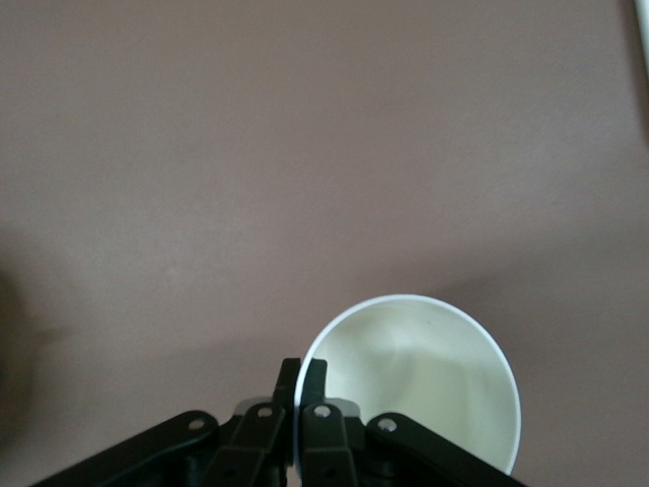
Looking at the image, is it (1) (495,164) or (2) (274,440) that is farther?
(1) (495,164)

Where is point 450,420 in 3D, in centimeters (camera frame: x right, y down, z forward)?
(5.6, 7.8, 17.7)

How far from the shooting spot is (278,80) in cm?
34.5

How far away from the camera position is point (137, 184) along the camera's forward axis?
345mm

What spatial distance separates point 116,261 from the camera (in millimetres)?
344

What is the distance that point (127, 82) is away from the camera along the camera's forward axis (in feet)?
1.134

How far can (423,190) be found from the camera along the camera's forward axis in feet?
1.127

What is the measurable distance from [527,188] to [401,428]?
300mm

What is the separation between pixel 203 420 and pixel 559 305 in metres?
0.331

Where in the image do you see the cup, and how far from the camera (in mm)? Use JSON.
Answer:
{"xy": [426, 386], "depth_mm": 192}

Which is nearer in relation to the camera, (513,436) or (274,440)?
(274,440)

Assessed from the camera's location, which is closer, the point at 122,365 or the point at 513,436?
the point at 513,436

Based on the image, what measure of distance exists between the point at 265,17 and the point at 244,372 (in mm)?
313

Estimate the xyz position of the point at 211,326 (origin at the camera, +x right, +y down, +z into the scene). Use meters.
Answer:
(-0.101, 0.068, 0.342)

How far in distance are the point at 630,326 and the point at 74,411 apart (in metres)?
0.493

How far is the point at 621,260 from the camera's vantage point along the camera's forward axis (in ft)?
1.122

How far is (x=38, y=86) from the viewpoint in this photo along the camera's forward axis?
0.345 m

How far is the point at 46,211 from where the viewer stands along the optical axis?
34.4cm
